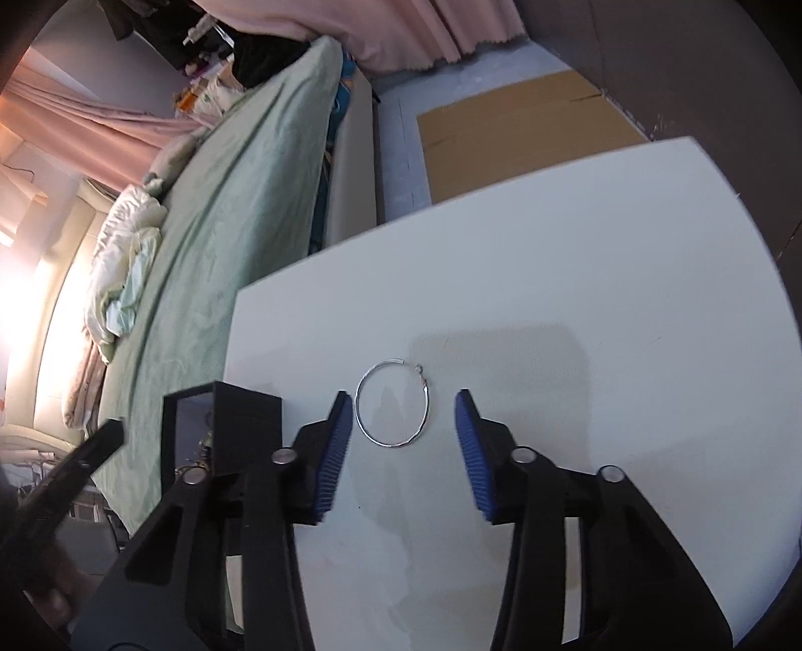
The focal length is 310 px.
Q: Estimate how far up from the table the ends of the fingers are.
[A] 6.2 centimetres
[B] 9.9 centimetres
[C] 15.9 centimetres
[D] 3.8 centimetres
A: [D] 3.8 centimetres
